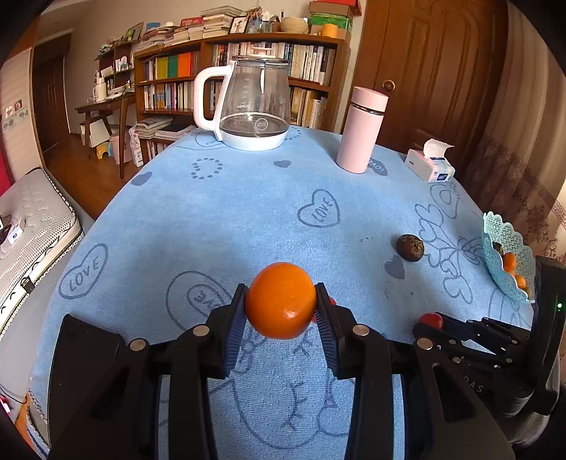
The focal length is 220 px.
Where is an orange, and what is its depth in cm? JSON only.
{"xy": [281, 300], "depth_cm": 9.8}
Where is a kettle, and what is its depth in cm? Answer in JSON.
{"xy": [254, 106], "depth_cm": 35.0}
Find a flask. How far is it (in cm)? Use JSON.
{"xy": [361, 131], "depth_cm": 33.4}
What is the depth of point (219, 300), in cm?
18.1
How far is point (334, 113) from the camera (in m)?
1.03
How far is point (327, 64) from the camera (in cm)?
81.1
